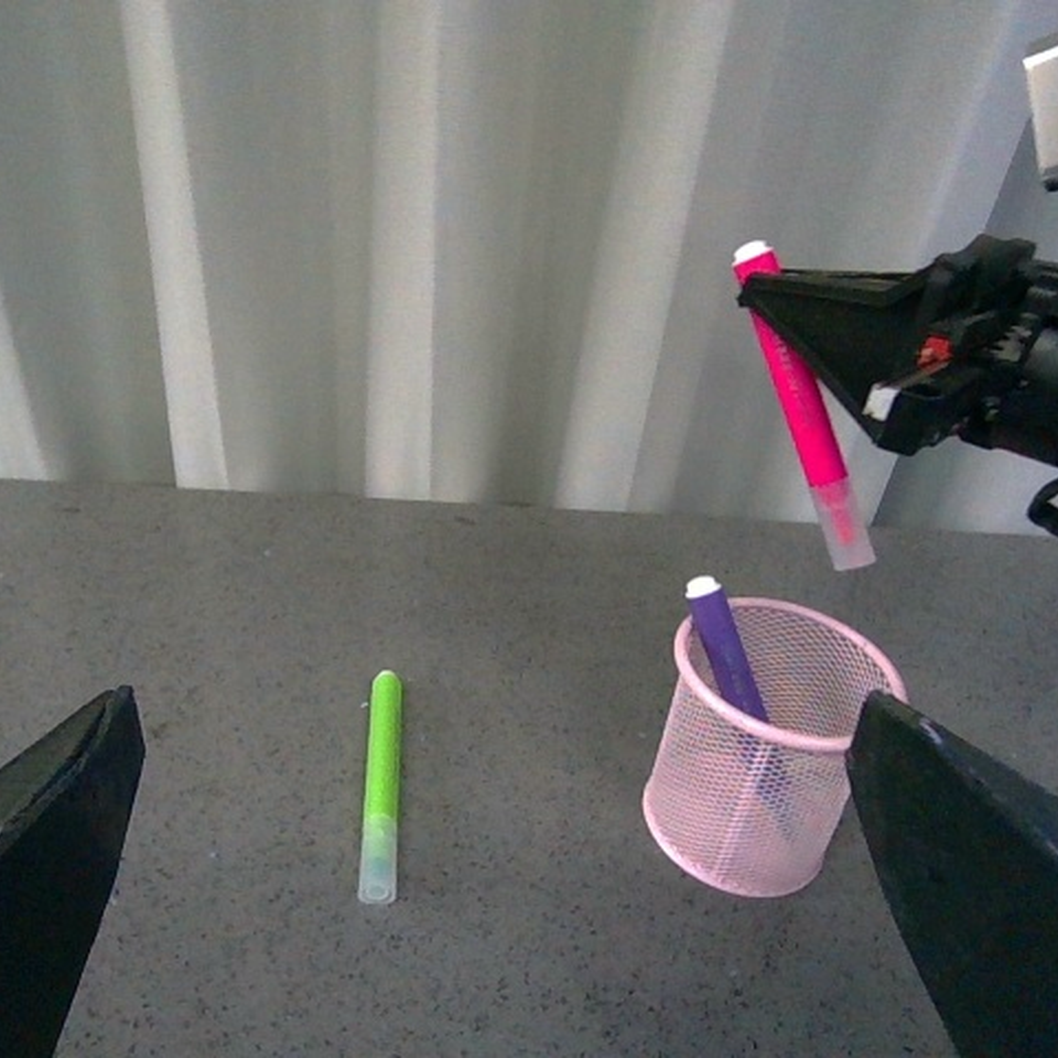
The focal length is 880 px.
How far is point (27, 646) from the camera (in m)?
0.500
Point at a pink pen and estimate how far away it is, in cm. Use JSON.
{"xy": [840, 519], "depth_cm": 31.9}
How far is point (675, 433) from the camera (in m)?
0.637
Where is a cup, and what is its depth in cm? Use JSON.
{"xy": [743, 794], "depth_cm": 34.9}
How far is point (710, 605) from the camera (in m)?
0.367
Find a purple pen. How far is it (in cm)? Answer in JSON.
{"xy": [713, 622], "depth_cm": 36.6}
